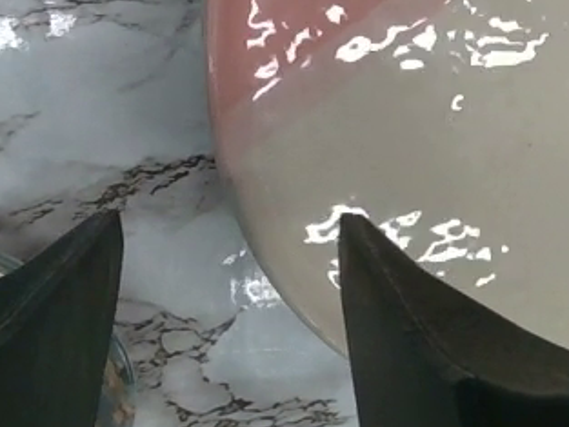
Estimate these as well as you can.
Camera distance of the surface at (368, 31)?
~17.3 centimeters

How far back from the lens is the surface at (379, 13)?
~17.2 centimeters

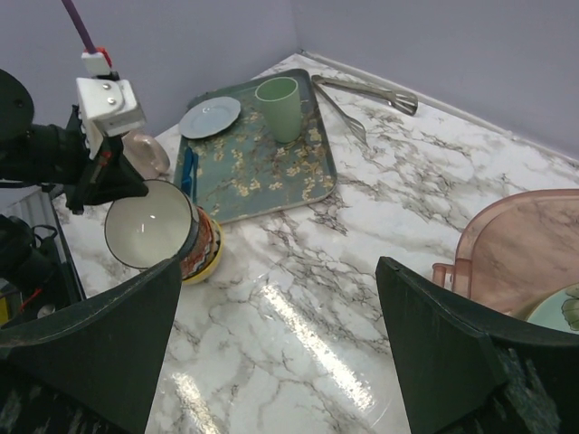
Camera distance of the surface at (376, 42)?
~74.6 centimeters

How far back from the lens is the surface at (170, 87)?
~85.5 centimeters

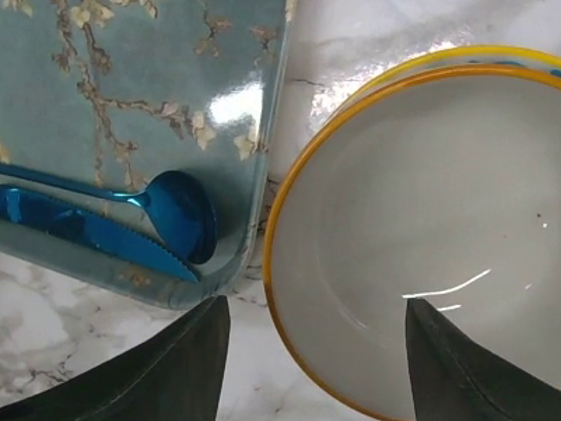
Camera distance of the surface at (154, 273)?
~27.2 centimeters

How far back from the lens is the surface at (108, 81)?
~26.1 centimeters

